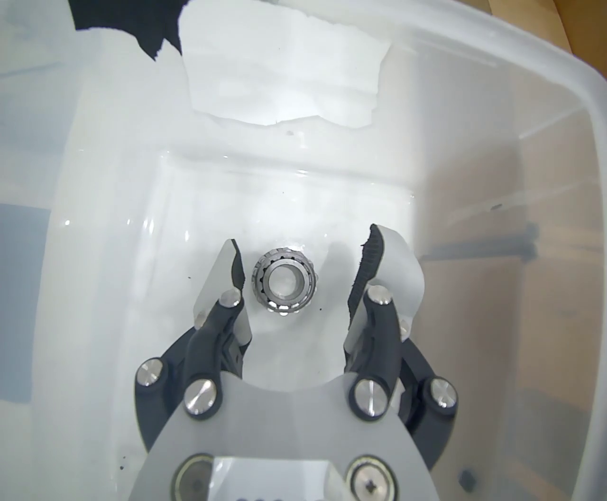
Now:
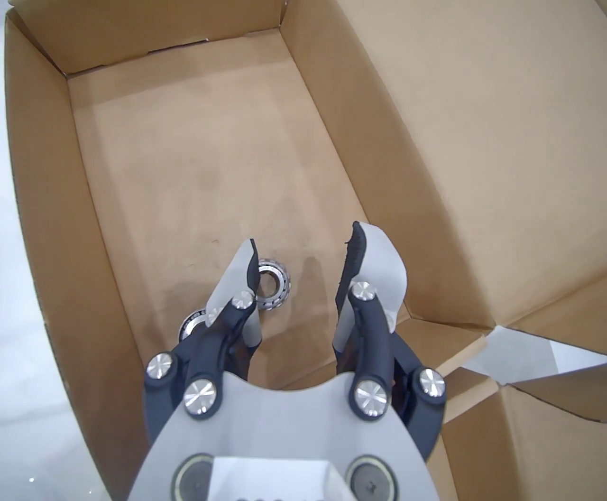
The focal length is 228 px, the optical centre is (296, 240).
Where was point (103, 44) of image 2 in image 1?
out of view
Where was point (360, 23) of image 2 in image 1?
out of view
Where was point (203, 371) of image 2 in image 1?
on the gripper
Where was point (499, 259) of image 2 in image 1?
out of view
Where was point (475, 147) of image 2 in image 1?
out of view
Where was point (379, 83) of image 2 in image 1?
out of view
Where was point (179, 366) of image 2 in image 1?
on the gripper
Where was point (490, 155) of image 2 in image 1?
out of view
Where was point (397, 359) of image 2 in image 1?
on the gripper
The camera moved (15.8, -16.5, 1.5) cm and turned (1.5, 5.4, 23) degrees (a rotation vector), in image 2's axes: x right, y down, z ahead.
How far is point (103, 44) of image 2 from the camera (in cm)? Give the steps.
Same point in image 1: out of view, so can't triangulate
Estimated depth ≈ 16.2 cm
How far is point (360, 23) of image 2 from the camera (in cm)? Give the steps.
Same point in image 1: out of view, so can't triangulate
Estimated depth ≈ 14.0 cm
